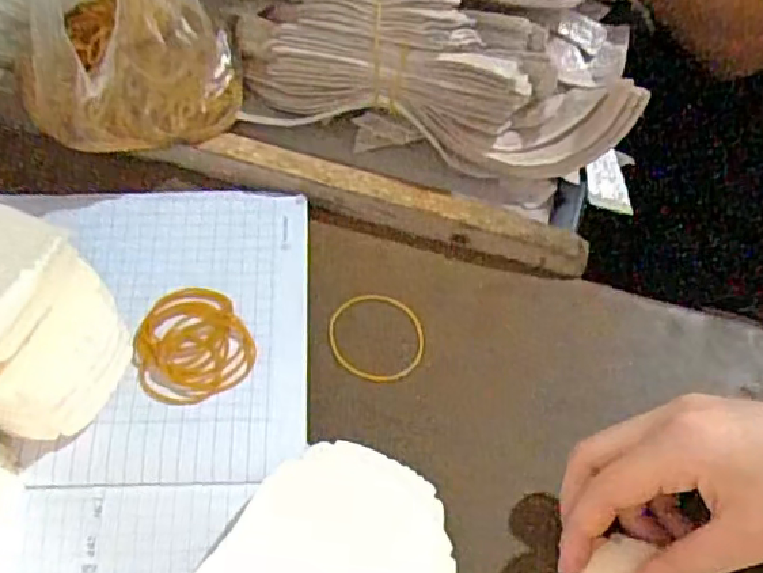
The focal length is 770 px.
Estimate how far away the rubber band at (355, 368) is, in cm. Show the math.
Edge pixels: (327, 339), (425, 339)
True size ~ 5.1 cm
Size in pixels = 425 - 327 = 98 px
Depth = focal length * true size / size in pixels = 770 * 5.1 / 98 = 40.1 cm
